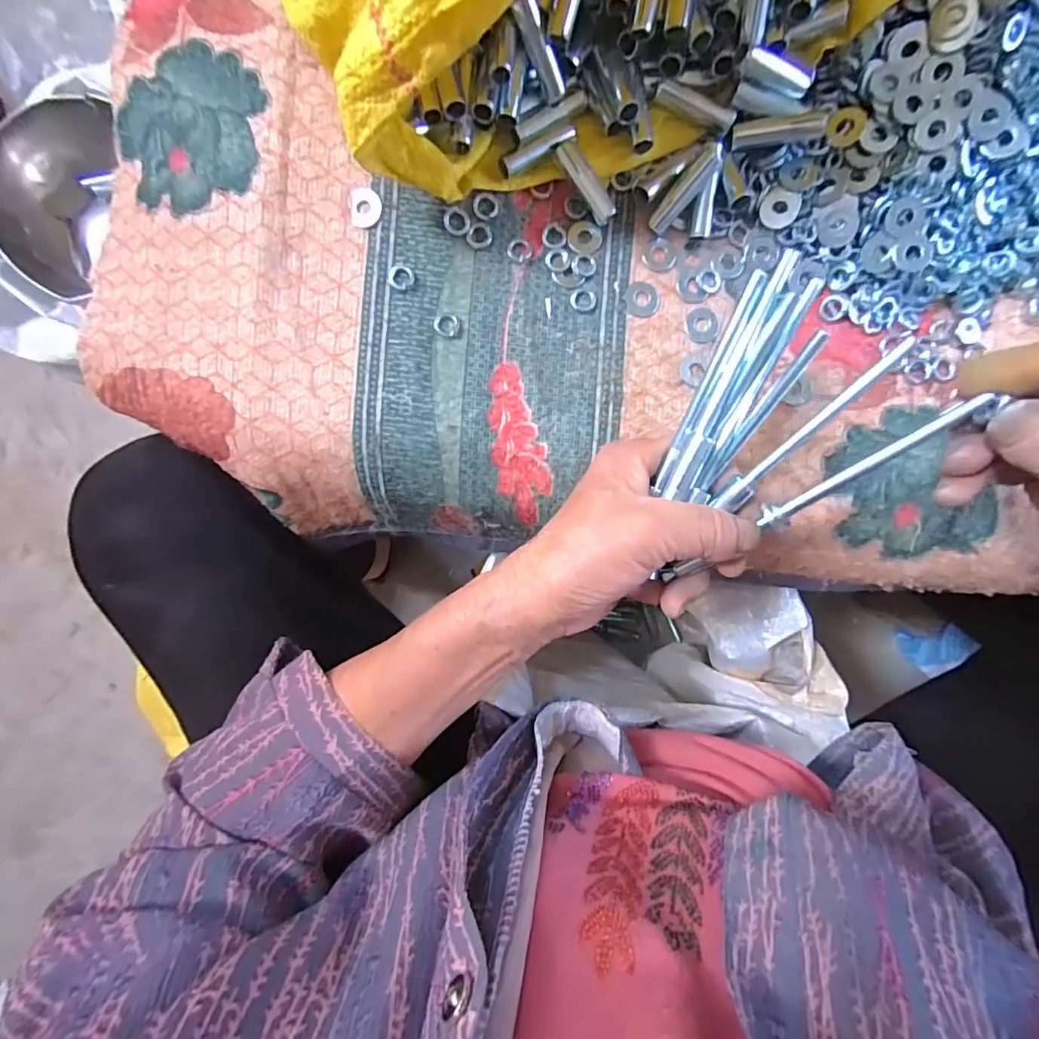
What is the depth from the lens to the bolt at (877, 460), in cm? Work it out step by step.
Edge pixels: (755, 525), (996, 394)
Actual size across the line of sight ≈ 11.4 cm
Size in the image = sqrt((996 - 755)^2 + (525 - 394)^2) = 274 px
Focal length ≈ 520 px
Distance = focal length * actual size / size in the image = 520 * 11.4 / 274 = 21.6 cm
